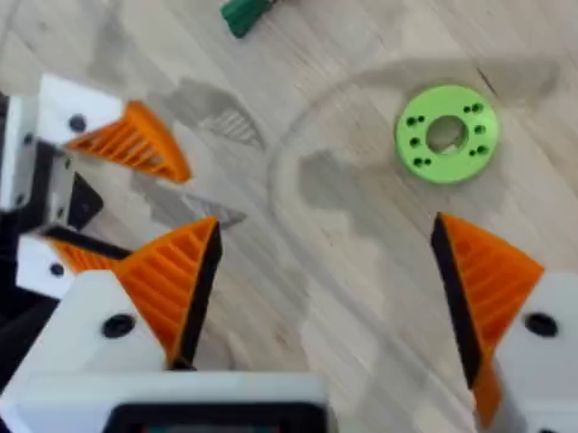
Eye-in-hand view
I wonder if the point at <351, 312> is further away from the camera than the point at <435, 53>. Yes or no? Yes
Of the two, the point at <379, 60> and the point at <279, 256>, which one is farther back? Answer in a sentence. The point at <279, 256> is further.
How far apart, point to point, are the point at <351, 312> and the point at <435, 53>? Use centimetres. No need to be exact. Tell me briefly. About 28 centimetres apart.
distance from camera to the point at <440, 342>? Use centimetres. No need to be exact. Answer in a sentence. It's roughly 47 centimetres from the lens.
what depth is the point at <397, 220> at
Use centimetres. No need to be exact. Answer in a sentence. I'd say 44 centimetres.
